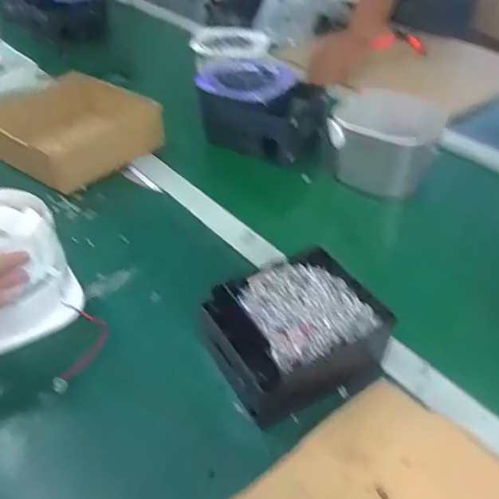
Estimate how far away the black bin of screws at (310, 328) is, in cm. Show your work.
Edges: (223, 376), (390, 310)
Real span ≈ 17.0 cm
Span in pixels = √((390 - 223)² + (376 - 310)²) = 180 px
Focal length ≈ 520 px
Distance = focal length × real span / span in pixels = 520 × 17.0 / 180 = 49.1 cm
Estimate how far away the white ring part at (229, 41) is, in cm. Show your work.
Edges: (189, 41), (270, 41)
Real span ≈ 15.7 cm
Span in pixels = 270 - 189 = 81 px
Distance = focal length × real span / span in pixels = 520 × 15.7 / 81 = 100.8 cm
